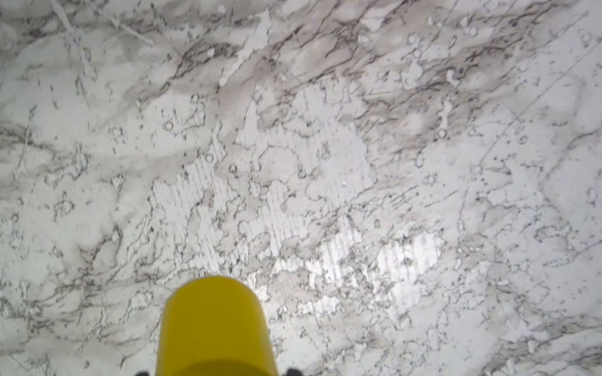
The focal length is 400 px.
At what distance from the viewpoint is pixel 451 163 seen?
27.0cm

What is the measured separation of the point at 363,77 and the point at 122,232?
6.76 inches

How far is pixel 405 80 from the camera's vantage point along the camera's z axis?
0.832 feet

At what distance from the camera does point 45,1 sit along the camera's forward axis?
0.659 feet

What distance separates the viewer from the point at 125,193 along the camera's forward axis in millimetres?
232

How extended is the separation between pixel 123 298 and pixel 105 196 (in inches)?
2.56

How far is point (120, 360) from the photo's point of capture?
0.253m

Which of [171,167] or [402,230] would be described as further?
[402,230]

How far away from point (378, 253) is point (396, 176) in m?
0.047

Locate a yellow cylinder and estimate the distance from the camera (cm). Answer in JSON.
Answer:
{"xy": [209, 333], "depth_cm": 9.3}

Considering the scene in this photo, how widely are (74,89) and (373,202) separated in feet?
0.636

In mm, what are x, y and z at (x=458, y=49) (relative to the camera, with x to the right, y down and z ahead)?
(87, -76, 256)

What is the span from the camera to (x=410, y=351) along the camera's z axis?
291mm

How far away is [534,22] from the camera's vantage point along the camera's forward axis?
26.2 centimetres

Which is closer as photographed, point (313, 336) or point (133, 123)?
point (133, 123)

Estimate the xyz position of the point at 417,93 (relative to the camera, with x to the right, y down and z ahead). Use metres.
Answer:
(0.065, -0.053, 0.256)

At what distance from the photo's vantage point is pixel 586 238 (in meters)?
0.297

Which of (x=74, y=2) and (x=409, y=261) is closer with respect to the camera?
(x=74, y=2)
